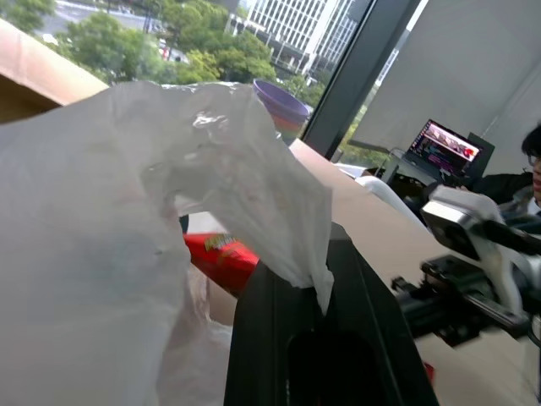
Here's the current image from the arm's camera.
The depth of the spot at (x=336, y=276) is 6.6 cm.
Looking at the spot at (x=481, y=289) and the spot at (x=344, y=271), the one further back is the spot at (x=481, y=289).
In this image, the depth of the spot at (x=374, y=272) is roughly 6.6 cm.
